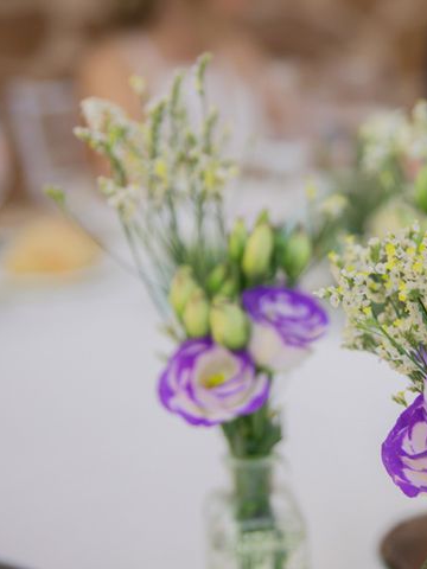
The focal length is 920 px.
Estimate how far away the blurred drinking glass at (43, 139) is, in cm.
156.7
